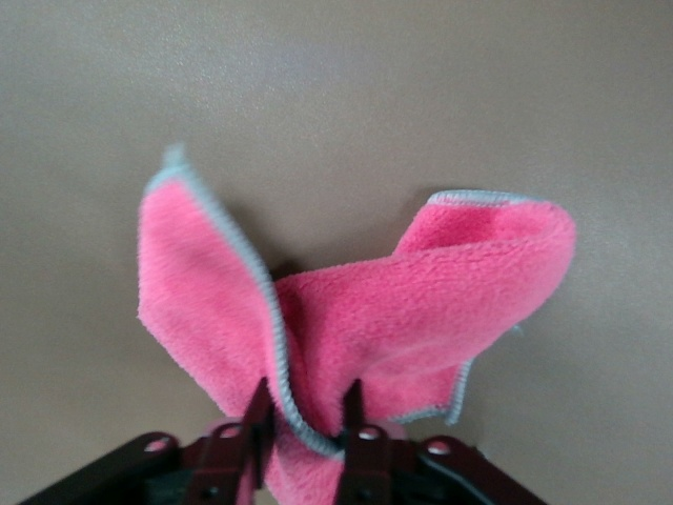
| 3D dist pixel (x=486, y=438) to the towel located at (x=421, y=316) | 0.091 m |
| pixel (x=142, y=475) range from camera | 0.100 m |
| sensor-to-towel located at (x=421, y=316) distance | 0.136 m |
